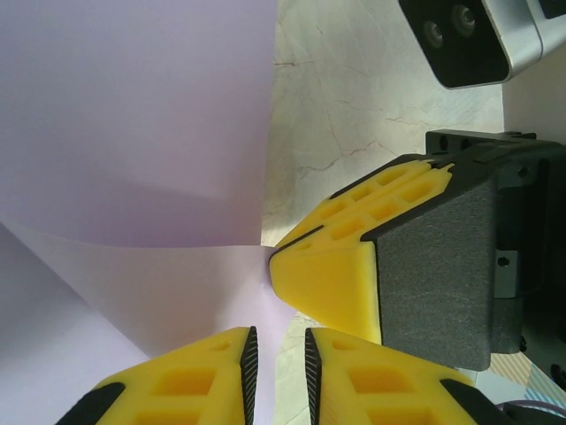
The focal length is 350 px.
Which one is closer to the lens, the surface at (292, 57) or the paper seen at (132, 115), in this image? the paper seen at (132, 115)
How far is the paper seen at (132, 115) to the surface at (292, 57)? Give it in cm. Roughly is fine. ~7 centimetres
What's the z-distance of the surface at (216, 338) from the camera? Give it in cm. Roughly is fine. ~8 centimetres
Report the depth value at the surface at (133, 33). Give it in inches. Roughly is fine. ~4 inches
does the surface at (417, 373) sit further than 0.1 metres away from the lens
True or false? false
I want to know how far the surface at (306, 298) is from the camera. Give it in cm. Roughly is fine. ~11 centimetres
